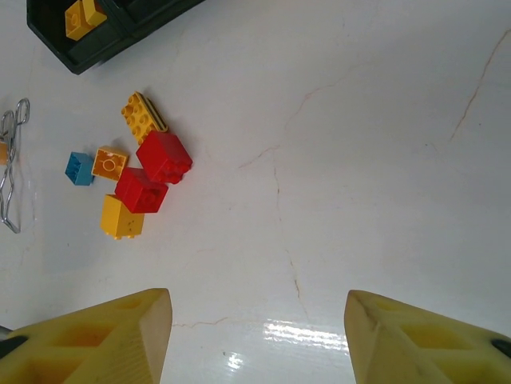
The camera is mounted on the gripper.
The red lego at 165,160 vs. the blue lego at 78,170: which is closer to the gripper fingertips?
the red lego
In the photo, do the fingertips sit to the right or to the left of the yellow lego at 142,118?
right
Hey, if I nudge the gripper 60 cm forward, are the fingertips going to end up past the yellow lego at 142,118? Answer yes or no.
yes
